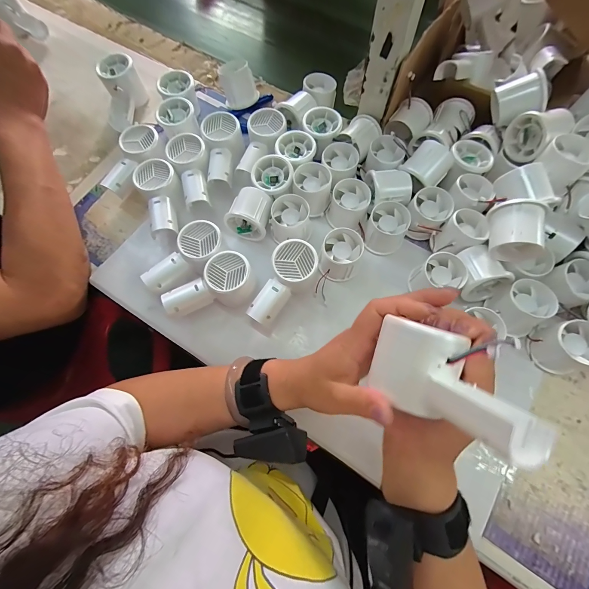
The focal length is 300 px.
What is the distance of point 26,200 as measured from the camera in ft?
1.23

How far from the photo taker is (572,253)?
36.0cm

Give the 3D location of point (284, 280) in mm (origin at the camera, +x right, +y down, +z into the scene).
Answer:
(-13, -17, 370)

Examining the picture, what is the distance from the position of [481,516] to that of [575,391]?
0.607ft

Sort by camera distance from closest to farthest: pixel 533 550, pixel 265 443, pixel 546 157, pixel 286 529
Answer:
1. pixel 286 529
2. pixel 265 443
3. pixel 533 550
4. pixel 546 157

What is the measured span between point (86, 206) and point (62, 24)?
43.0 centimetres

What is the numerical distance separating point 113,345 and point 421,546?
1.05 meters

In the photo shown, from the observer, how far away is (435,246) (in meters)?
0.39

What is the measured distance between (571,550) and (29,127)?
0.82 meters

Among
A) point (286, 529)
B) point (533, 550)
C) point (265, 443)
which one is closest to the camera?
point (286, 529)

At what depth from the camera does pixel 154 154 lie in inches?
17.31

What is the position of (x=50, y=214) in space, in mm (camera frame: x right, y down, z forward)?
(-303, -99, 370)

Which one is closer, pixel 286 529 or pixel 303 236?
pixel 286 529

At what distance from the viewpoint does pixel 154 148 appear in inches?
17.14

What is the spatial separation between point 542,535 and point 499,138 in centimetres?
48.3

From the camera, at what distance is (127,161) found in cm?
42.8

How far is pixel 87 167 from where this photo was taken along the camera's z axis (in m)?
0.47

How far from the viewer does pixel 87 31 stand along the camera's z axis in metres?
0.58

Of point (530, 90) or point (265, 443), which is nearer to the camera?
point (265, 443)

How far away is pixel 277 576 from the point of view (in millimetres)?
210

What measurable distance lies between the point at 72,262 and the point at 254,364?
28.1 cm

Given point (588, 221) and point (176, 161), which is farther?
point (176, 161)

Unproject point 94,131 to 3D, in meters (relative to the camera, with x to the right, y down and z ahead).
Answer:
(-0.358, -0.292, 0.533)
